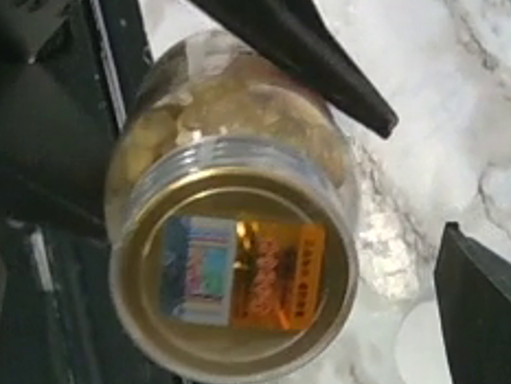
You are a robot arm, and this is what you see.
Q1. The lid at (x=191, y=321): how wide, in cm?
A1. 3.8 cm or so.

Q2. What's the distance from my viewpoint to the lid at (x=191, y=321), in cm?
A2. About 13.6 cm from the camera.

